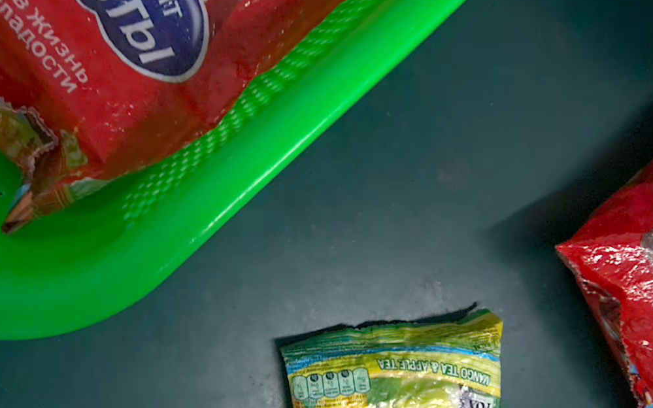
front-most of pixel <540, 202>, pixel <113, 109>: pixel <113, 109>
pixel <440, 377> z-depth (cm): 24.8
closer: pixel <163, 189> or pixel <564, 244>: pixel <163, 189>
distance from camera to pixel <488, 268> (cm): 29.3
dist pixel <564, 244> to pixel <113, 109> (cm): 24.8
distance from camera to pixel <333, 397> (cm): 23.1
